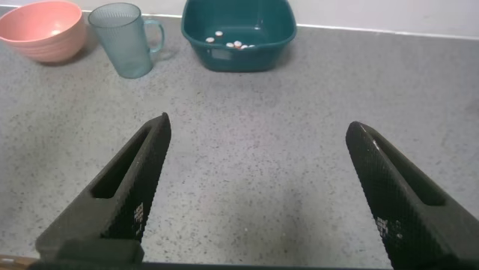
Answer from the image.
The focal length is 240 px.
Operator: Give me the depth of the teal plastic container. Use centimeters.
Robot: 53.4 centimetres
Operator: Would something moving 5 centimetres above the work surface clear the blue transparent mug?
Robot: No
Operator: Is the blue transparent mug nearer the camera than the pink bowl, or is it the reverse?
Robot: The blue transparent mug
